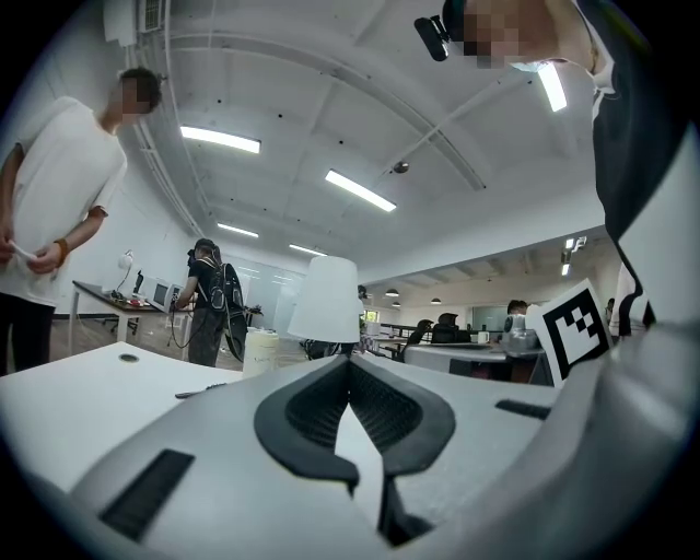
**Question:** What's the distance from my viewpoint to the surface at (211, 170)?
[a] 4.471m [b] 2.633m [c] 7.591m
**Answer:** [b] 2.633m

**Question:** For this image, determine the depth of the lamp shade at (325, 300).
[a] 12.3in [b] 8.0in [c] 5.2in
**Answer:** [a] 12.3in

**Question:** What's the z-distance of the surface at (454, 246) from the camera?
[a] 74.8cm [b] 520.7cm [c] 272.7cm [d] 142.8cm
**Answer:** [c] 272.7cm

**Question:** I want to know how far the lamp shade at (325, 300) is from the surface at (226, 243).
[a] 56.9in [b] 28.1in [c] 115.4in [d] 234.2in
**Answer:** [d] 234.2in

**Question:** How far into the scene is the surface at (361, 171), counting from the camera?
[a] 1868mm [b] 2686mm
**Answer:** [b] 2686mm

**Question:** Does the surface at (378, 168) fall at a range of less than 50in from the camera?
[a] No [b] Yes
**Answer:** [a] No

